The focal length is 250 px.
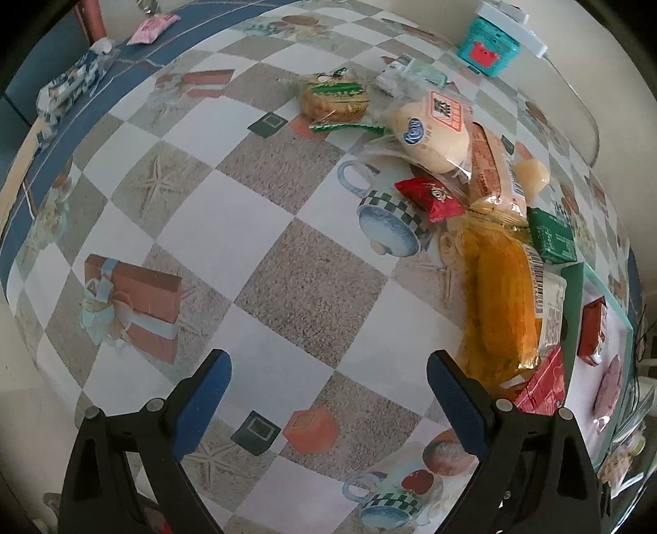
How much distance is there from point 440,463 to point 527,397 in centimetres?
7.5

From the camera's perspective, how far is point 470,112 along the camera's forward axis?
13.0 centimetres

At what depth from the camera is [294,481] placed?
0.12 meters

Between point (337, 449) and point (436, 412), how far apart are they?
0.07 metres

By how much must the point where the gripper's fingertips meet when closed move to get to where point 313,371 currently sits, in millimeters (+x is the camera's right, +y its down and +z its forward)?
(-7, 14, 0)

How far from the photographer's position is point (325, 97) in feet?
0.46

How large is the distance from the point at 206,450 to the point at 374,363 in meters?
0.12

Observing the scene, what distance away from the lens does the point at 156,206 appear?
0.13 meters

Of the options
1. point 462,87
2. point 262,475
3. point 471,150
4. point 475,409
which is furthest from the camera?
point 462,87

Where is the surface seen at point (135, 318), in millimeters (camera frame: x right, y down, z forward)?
(-117, 22, 120)

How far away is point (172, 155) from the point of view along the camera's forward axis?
14.0cm

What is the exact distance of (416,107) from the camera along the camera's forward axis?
0.12 metres

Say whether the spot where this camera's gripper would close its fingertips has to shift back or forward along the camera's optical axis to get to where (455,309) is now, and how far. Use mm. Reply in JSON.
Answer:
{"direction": "forward", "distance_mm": 19}

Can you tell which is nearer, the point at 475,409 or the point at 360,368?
the point at 475,409

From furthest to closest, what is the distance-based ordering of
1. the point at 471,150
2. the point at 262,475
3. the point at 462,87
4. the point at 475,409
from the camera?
the point at 462,87 > the point at 471,150 > the point at 262,475 > the point at 475,409

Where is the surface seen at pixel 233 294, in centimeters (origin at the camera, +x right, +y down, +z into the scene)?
(-5.1, 0.7, 13.2)

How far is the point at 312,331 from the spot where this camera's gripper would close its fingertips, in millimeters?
12

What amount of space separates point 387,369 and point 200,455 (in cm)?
12.5

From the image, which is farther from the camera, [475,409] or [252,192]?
[252,192]

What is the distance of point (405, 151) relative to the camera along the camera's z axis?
0.14 meters

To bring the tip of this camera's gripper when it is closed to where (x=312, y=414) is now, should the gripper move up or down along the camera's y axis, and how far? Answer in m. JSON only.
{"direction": "down", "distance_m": 0.039}

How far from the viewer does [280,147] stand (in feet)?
0.50

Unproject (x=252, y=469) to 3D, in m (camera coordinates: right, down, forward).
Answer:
(-0.044, 0.110, 0.114)

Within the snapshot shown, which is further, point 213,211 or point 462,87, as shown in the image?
point 462,87

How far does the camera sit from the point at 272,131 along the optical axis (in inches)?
6.05

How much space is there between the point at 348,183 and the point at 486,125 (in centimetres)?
19.5

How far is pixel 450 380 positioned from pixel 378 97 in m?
0.22
